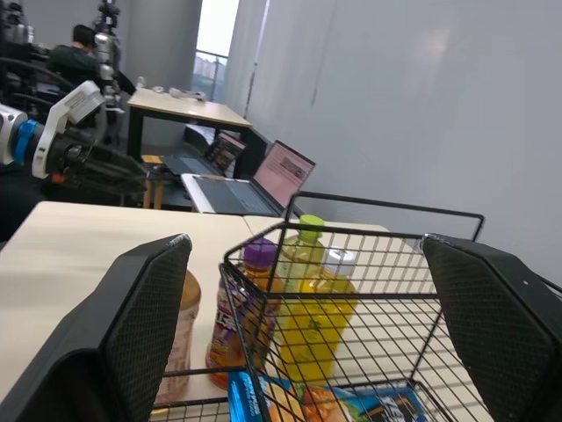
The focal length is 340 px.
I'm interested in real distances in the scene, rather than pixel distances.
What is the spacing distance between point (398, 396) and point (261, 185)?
108.1 centimetres

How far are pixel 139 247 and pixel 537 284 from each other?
0.281 ft

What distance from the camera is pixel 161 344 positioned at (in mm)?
77

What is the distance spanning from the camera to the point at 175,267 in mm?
87

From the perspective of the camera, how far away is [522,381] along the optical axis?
0.064m

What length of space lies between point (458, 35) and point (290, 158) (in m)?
0.630

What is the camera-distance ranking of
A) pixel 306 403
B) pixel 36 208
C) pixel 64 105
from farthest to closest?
pixel 36 208 → pixel 64 105 → pixel 306 403

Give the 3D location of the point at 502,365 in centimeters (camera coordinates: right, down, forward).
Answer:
(4.5, 3.1, 6.9)

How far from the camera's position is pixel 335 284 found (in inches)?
11.30

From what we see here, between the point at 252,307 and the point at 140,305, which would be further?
the point at 252,307

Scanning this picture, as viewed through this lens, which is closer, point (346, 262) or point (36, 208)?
point (346, 262)

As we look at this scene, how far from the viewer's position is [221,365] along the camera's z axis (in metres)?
0.333

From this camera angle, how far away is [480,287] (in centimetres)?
7.5

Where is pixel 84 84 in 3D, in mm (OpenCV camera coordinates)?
(-209, -135, 359)

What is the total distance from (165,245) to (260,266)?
0.222 m

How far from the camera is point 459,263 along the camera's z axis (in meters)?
0.083

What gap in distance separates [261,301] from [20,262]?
0.385 metres

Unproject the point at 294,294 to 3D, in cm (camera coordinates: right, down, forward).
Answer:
(0.9, 6.0, 25.3)

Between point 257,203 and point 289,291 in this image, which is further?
point 257,203

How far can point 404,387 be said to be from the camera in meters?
0.320

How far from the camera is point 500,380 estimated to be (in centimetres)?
6.9

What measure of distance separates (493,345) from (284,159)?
1233 millimetres

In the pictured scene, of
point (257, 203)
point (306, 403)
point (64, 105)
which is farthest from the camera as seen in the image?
point (257, 203)
